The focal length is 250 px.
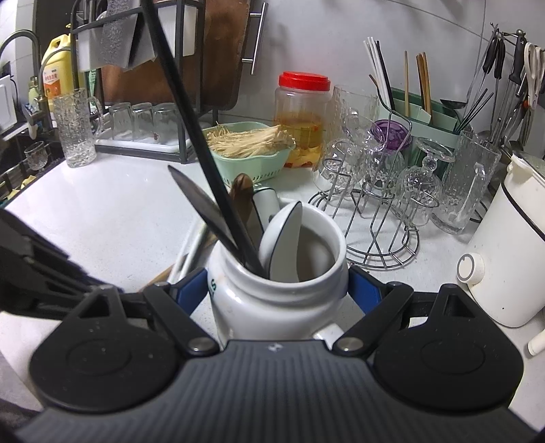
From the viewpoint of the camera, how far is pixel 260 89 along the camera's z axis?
48.8 centimetres

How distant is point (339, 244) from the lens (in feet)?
0.388

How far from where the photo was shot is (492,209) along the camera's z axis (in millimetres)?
235

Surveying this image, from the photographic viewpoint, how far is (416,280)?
0.266 metres

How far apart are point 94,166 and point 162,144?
0.156 meters

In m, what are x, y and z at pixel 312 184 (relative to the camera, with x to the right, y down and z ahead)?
(0.061, -0.041, 0.417)

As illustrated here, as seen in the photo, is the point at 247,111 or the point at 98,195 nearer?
the point at 98,195

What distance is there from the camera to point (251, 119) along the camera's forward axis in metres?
0.536

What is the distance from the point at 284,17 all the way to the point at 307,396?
1.759 ft

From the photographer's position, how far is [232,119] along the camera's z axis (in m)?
0.541

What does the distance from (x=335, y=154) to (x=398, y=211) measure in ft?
0.413

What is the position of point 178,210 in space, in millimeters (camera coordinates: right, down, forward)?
(-135, 2, 332)

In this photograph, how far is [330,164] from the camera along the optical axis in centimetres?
33.2

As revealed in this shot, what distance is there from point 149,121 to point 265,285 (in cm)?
49.8

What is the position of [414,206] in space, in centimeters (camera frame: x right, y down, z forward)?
(18.8, -0.3, 30.4)

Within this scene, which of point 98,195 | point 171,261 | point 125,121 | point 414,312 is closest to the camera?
point 414,312

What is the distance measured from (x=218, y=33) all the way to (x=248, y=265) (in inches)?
18.52

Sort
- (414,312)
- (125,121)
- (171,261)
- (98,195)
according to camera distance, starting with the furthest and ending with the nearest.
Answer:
(125,121) > (98,195) > (171,261) > (414,312)

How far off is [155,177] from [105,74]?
35.1 centimetres

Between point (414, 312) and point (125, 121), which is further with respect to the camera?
point (125, 121)

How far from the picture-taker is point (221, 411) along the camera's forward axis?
3.5 centimetres

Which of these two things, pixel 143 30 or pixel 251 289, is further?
pixel 143 30

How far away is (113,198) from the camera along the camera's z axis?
0.337 m
